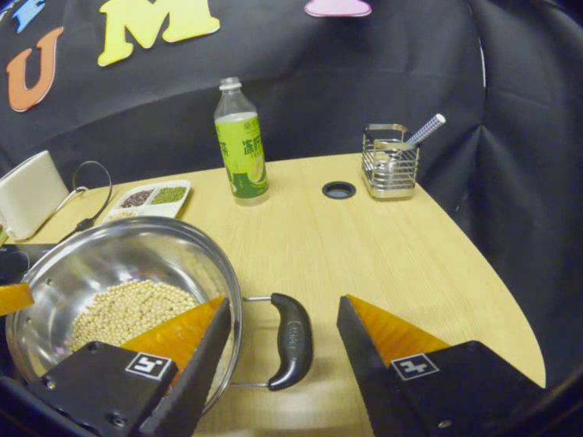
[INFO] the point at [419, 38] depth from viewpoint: 433 millimetres
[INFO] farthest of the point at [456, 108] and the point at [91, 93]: the point at [456, 108]
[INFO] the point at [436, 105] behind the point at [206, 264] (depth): 343 millimetres
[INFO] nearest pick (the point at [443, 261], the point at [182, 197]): the point at [443, 261]
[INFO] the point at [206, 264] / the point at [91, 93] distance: 685 millimetres
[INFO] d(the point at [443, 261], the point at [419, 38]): 649 millimetres
